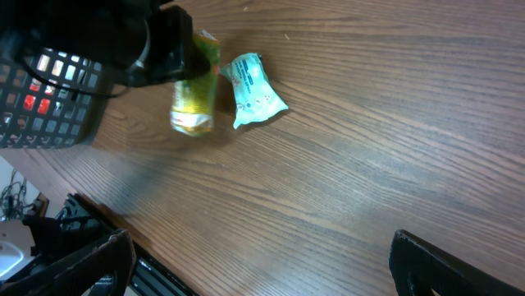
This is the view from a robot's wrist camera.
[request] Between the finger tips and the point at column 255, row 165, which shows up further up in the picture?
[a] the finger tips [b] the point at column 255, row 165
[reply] b
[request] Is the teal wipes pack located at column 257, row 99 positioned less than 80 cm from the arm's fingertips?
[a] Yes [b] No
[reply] a
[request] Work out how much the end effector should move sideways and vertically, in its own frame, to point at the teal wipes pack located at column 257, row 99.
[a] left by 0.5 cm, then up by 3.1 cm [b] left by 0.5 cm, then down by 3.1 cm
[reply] b
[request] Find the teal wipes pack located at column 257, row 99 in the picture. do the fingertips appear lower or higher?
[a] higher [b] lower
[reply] b
